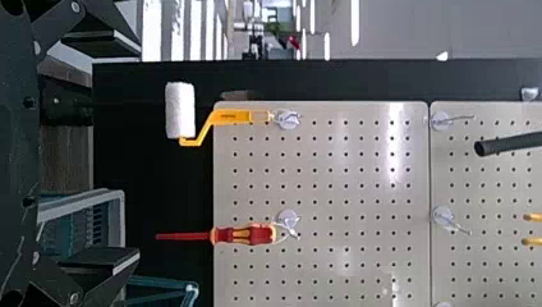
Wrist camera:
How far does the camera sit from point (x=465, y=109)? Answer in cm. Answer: 51.2 centimetres.
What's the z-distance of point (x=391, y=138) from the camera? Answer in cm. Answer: 51.0 centimetres.
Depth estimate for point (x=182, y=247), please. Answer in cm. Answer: 55.4 centimetres.
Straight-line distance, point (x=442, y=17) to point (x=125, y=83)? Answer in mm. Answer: 3011 millimetres.
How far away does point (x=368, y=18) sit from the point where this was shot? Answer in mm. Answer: 2818 millimetres.
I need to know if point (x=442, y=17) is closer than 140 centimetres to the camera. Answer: No.
